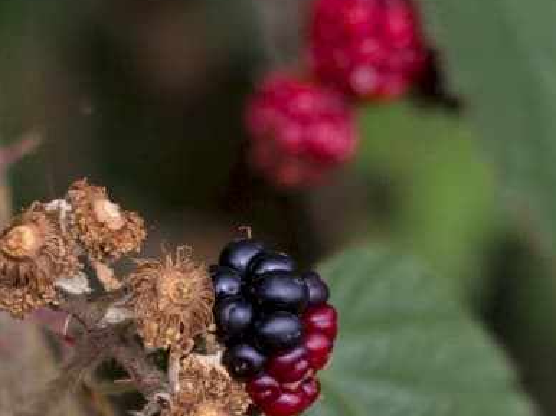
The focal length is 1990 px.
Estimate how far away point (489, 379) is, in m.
0.225
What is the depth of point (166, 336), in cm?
15.7
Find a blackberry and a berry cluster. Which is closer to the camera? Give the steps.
Blackberry: at (272, 327), depth: about 16.4 cm
Berry cluster: at (336, 75), depth: about 26.8 cm
Comparison: 16.4 < 26.8
Closer to the camera: blackberry
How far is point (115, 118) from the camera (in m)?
0.307
